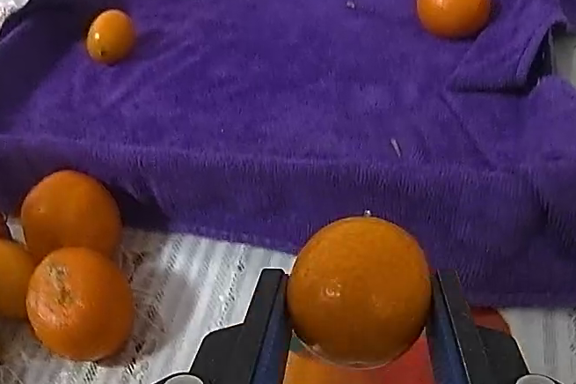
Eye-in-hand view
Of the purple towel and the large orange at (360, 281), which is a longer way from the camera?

The purple towel

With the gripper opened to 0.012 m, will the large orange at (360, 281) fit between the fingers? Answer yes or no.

No

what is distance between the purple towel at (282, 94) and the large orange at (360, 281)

0.178 m

